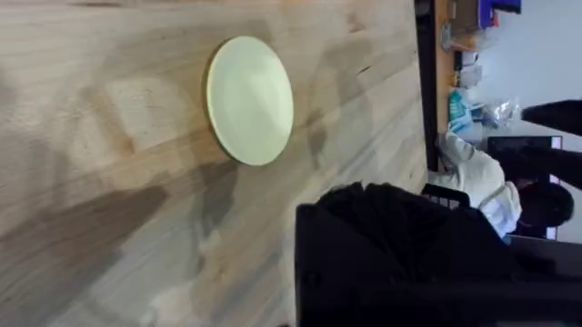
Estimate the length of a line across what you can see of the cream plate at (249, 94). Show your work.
Physical size ≈ 11.3 cm
Edge pixels: (250, 36), (250, 163)
Size in pixels = 163 − 36 = 127 px
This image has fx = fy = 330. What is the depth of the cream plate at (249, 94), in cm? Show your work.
Distance from the camera = focal length × physical size / size in pixels = 330 × 11.3 / 127 = 29.4 cm
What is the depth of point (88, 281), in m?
0.19
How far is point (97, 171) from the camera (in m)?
0.20
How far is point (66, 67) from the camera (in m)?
0.18
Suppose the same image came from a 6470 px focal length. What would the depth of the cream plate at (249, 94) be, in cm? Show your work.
Distance from the camera = focal length × physical size / size in pixels = 6470 × 11.3 / 127 = 575.7 cm
